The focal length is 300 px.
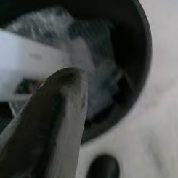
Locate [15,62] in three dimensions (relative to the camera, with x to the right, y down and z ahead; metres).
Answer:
(-0.114, -0.043, 0.470)

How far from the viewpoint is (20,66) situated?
1.586ft

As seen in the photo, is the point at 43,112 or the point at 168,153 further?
the point at 168,153

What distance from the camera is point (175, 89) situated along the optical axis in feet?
2.19

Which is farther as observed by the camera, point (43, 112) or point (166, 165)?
point (166, 165)

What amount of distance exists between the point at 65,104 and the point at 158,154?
62.8cm

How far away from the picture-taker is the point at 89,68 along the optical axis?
2.053ft

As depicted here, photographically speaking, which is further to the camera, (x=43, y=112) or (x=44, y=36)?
(x=44, y=36)

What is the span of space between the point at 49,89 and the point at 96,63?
54.9 centimetres

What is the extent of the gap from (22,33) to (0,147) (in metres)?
0.53

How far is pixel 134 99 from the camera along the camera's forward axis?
43.2cm

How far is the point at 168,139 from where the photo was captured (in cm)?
66.5

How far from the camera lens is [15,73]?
0.48 m

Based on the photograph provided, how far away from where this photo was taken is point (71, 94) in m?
0.08

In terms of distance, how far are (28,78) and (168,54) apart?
0.33 metres

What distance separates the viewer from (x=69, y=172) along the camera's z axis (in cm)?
8.2

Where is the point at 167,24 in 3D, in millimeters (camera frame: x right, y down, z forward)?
(184, -150, 673)
